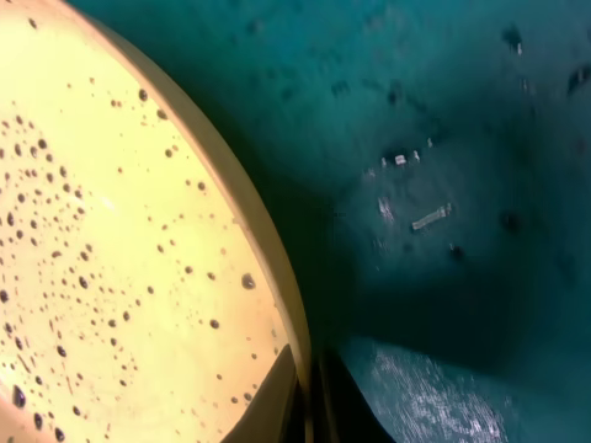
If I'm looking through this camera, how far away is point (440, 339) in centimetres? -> 9.7
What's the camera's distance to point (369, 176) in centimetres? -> 9.8
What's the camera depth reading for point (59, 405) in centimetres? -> 15.5
